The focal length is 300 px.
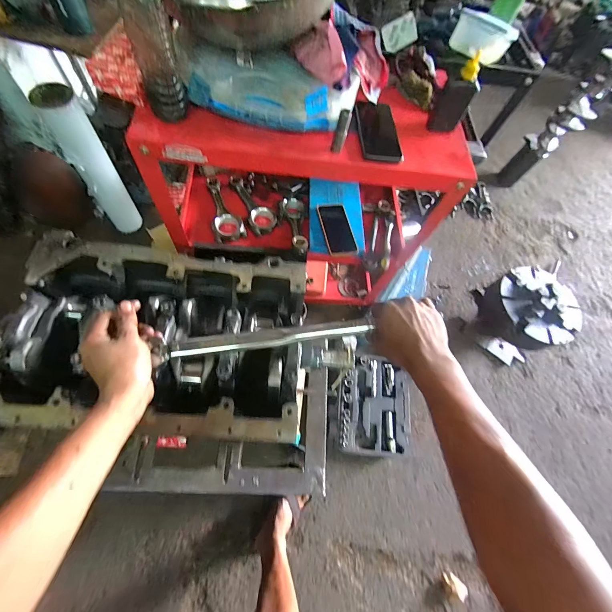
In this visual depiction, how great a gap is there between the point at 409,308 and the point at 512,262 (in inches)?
55.47

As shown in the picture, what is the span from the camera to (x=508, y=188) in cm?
168.8

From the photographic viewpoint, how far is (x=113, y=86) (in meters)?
0.49

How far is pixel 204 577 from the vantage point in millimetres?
853

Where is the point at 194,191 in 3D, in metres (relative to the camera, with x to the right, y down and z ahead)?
(-0.339, -0.349, 0.910)

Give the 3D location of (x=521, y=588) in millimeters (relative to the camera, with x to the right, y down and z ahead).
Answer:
(152, 200, 211)

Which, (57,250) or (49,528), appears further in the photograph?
(57,250)

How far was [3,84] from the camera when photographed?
3.017ft

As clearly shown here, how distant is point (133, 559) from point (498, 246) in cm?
187.7

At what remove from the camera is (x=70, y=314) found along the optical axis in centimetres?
48.5

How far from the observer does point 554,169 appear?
1826mm

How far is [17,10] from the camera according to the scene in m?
0.73

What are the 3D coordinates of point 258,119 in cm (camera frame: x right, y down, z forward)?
(-8.1, -32.1, 51.3)

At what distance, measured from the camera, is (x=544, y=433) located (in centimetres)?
115.8

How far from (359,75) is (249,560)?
4.063 ft

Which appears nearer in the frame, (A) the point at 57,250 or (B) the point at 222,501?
(A) the point at 57,250

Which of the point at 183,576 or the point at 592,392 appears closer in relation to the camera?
the point at 183,576

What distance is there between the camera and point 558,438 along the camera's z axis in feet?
3.81

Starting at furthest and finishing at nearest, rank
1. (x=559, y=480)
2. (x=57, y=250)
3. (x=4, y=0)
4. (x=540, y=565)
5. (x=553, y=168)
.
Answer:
1. (x=553, y=168)
2. (x=559, y=480)
3. (x=4, y=0)
4. (x=57, y=250)
5. (x=540, y=565)

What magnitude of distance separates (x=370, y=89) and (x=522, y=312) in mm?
891

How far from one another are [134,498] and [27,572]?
0.80 m

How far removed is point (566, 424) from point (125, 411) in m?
1.56

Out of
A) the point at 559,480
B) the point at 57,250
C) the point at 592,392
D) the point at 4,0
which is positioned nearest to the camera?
the point at 57,250
